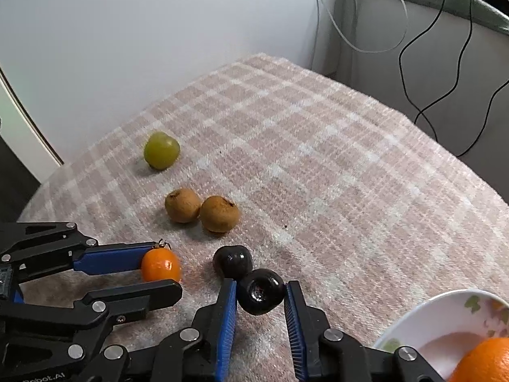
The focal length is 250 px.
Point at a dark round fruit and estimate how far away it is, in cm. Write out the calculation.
Pixel: (261, 289)
Opposite edges: (241, 306), (279, 276)
Span in pixels = sqrt((279 - 241)^2 + (306 - 276)^2) = 48 px
Physical span ≈ 2.4 cm
Depth = focal length * physical span / span in pixels = 250 * 2.4 / 48 = 12.5 cm
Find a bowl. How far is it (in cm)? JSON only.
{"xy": [452, 322], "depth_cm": 10.7}
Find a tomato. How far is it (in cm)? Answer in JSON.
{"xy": [160, 263], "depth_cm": 13.8}
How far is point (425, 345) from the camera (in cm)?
10.8
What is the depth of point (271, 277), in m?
0.117
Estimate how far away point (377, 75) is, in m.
0.443
